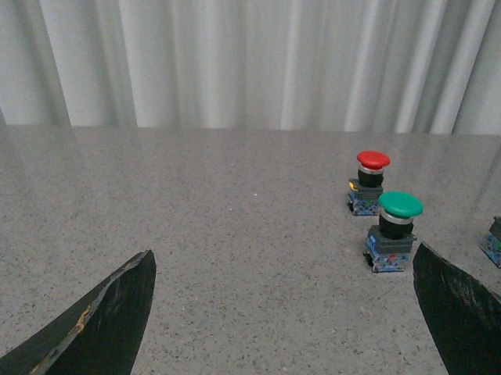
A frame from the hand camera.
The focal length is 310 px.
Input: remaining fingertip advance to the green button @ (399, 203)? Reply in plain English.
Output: For the fingertips to be even with the green button @ (399, 203), the arm must advance 15.6 cm.
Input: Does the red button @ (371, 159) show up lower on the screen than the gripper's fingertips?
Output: No.
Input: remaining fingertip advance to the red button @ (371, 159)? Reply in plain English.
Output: For the fingertips to be even with the red button @ (371, 159), the arm must advance 25.3 cm.
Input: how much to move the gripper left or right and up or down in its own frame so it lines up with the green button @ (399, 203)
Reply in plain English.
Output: Aligning the claw with the green button @ (399, 203) in the end effector's frame takes 12.3 cm right and 8.1 cm down.
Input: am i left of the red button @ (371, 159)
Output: Yes
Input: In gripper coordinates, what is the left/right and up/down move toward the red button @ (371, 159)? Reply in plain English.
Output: To line the gripper up with the red button @ (371, 159) in its own frame, it should move 13.1 cm right and 8.1 cm down.
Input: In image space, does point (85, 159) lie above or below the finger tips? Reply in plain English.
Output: Point (85, 159) appears above the finger tips in the picture.
